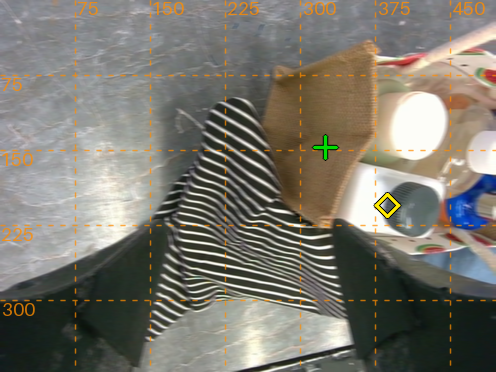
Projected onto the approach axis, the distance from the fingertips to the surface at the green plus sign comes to 10.1 cm.
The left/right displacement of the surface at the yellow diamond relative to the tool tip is 9.2 cm to the right.
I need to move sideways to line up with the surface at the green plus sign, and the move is 6.3 cm to the right.
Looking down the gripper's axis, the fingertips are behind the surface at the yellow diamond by 3.5 cm.
